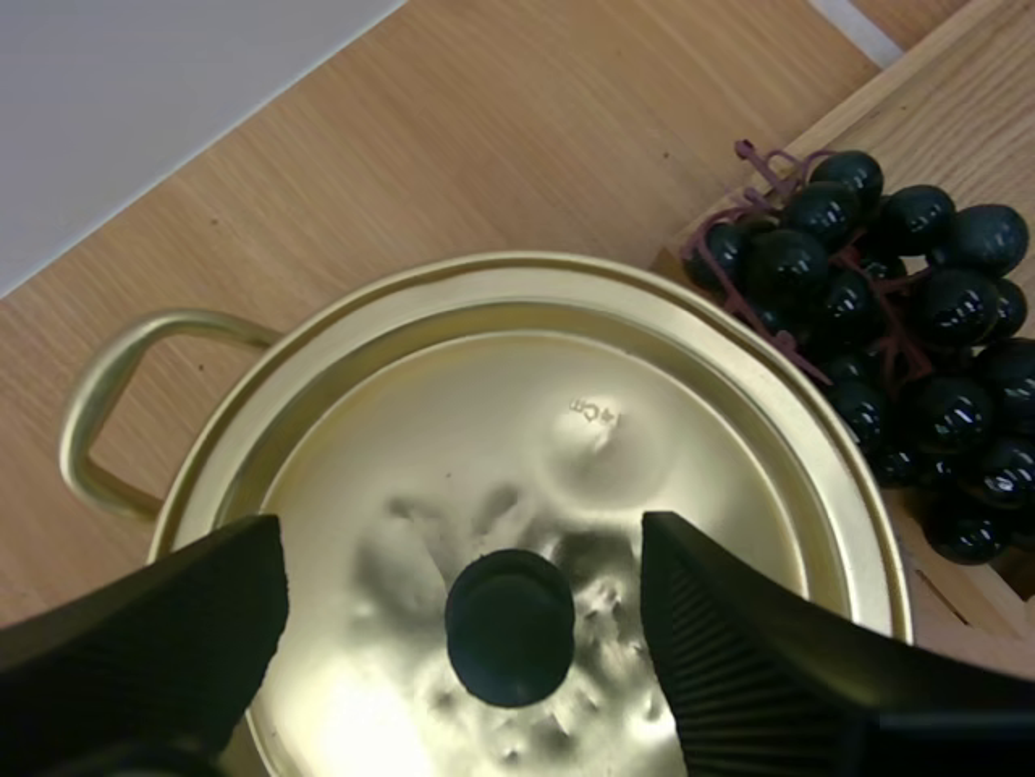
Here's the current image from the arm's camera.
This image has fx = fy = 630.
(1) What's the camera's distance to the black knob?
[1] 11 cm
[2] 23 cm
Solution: 1
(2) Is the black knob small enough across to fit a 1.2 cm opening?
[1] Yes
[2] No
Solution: 2
